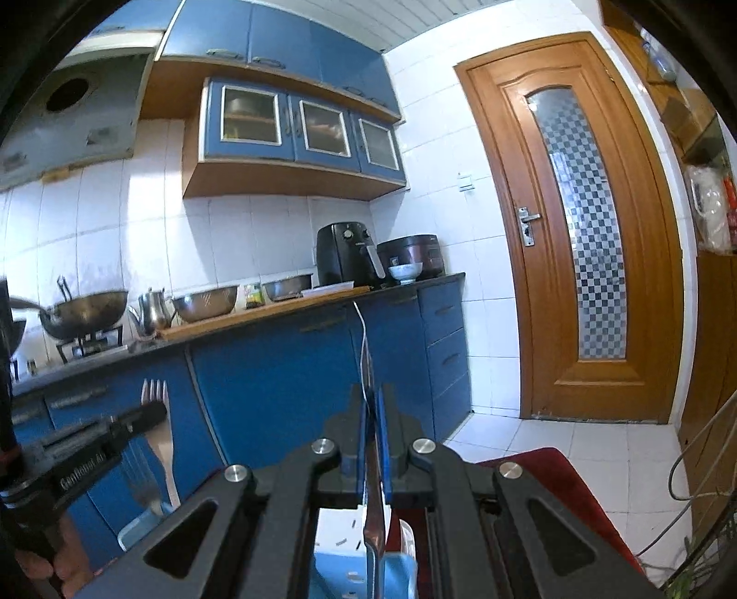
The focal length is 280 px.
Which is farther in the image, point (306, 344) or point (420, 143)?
point (420, 143)

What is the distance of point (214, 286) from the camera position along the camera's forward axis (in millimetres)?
1021

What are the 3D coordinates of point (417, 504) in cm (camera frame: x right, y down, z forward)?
(1.3, 5.1, 6.6)

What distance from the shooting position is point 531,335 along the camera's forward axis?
1.204 meters

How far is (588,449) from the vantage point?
865mm

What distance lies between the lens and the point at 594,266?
0.934 metres

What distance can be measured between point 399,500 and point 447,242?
1.484 m

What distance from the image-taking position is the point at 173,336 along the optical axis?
48.5 centimetres

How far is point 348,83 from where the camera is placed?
105.0 centimetres

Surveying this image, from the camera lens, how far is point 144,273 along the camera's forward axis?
0.803 metres

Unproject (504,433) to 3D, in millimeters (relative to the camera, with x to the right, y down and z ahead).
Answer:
(680, 570, 1227)

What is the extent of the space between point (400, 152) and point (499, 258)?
84.4 cm

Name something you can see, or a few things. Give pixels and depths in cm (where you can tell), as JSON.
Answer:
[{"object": "pale blue plastic holder", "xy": [137, 525]}, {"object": "upright steel fork", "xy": [159, 428], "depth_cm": 15.2}]

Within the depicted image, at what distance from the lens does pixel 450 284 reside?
1331 millimetres

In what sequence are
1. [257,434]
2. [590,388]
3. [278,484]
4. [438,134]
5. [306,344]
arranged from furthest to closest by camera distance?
[438,134], [590,388], [306,344], [257,434], [278,484]

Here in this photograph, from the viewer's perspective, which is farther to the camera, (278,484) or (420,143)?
(420,143)

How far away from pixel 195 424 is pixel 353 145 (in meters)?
1.287

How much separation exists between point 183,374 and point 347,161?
3.584ft
